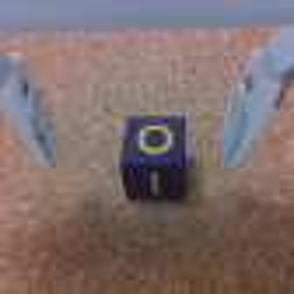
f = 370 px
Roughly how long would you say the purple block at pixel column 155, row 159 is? 4.4 cm
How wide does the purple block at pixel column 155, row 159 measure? 3.0 cm
